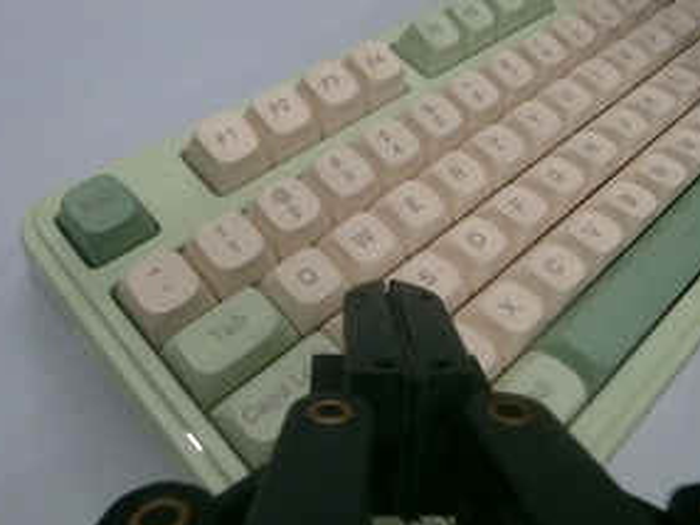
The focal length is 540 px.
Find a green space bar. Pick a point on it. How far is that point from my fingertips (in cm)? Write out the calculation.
Where the fingertips would meet: at (376, 331), depth ≈ 11.4 cm
Green space bar: at (582, 348), depth ≈ 12.9 cm
Forward = object depth − fingertip depth = 12.9 − 11.4 = 1.5 cm
Right of the fingertips ≈ 5.1 cm
Down from the fingertips ≈ 0.5 cm
Distance = √(forward² + right² + down²) = √(1.5² + 5.1² + 0.5²) = 5.3 cm
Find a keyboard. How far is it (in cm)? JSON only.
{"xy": [543, 158], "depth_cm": 16.7}
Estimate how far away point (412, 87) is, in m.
0.177
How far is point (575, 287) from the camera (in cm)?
13.7
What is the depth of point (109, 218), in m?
0.129
